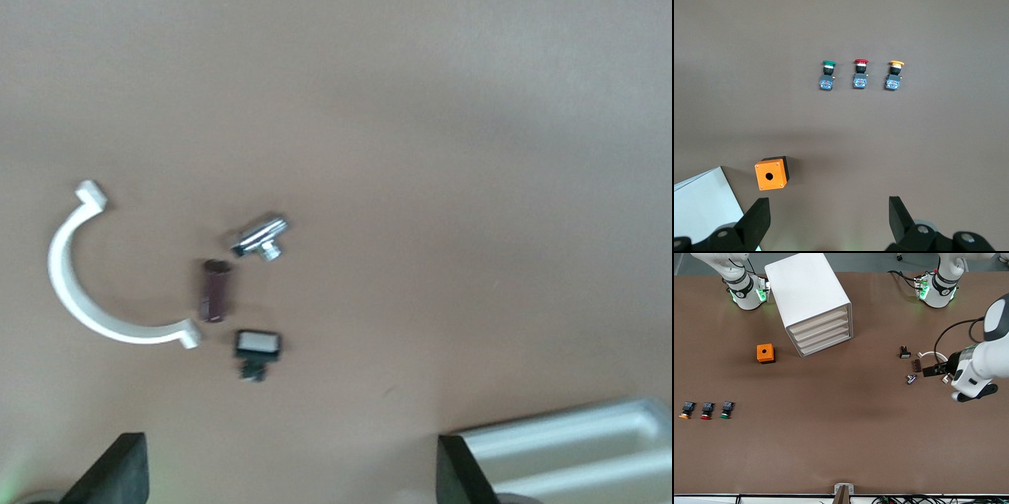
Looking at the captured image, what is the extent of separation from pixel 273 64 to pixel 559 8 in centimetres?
25.2

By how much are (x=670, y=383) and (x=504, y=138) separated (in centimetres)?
43.5

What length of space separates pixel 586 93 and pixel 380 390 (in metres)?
0.391

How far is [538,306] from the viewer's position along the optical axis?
22.59 inches

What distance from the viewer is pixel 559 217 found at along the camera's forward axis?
52.5 centimetres

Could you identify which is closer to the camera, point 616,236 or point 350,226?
point 350,226

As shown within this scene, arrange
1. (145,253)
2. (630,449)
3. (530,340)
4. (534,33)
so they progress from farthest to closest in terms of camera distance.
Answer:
(630,449)
(530,340)
(145,253)
(534,33)

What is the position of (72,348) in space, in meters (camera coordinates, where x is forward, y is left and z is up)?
(0.535, 0.296, -0.109)

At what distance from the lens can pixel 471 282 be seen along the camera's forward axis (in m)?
0.549

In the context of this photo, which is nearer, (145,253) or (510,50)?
(510,50)

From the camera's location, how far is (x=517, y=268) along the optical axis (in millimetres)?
548

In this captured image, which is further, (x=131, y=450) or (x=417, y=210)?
(x=417, y=210)

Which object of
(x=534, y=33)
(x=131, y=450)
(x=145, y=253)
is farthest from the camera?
(x=145, y=253)

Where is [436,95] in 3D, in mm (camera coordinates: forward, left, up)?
(459, -91, 143)

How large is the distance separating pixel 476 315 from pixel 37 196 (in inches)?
18.82

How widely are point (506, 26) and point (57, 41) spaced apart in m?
0.384

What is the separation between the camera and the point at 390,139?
0.472 m

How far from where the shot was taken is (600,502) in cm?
55.8

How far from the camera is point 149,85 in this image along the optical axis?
43.0 cm

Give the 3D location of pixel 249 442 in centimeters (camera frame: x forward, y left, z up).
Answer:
(61.9, 11.1, -24.7)

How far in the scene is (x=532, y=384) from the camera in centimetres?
62.5

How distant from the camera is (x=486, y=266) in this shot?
54.2 cm

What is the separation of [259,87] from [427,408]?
1.425 feet
